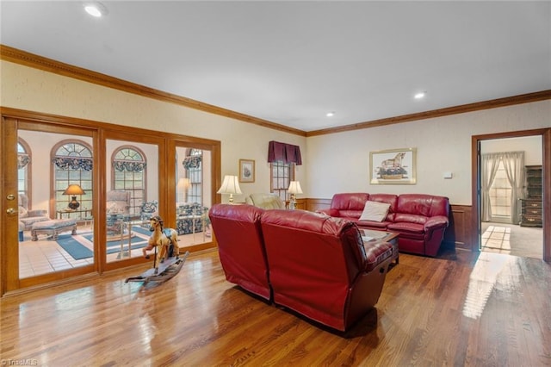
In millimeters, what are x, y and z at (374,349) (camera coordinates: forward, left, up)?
(1880, -742, -1236)

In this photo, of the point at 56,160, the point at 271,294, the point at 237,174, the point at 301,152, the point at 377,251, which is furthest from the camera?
the point at 301,152

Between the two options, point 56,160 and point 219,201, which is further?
point 219,201

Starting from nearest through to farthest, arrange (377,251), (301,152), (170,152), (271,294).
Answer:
1. (377,251)
2. (271,294)
3. (170,152)
4. (301,152)

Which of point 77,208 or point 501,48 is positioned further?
point 77,208

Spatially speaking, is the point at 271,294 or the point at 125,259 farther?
the point at 125,259

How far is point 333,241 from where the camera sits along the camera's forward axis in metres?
1.78

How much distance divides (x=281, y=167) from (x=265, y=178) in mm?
723

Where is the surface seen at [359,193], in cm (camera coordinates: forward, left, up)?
(580, -193, -23)

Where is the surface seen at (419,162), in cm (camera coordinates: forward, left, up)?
(525, -300, 44)

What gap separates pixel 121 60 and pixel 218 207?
6.73ft

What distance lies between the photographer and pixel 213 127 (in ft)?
15.3

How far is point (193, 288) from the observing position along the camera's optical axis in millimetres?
2963

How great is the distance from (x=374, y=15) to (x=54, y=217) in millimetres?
4156

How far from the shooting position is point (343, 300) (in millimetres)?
1943

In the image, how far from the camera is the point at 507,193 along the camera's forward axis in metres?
7.66

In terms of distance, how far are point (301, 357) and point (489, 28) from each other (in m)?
3.27

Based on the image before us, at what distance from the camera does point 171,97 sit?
4016 mm

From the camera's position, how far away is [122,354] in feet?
5.98

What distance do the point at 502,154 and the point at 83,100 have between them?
10.3 meters

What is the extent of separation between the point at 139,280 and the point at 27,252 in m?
1.31

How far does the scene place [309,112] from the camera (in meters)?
5.05

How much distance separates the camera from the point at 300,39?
2500 mm
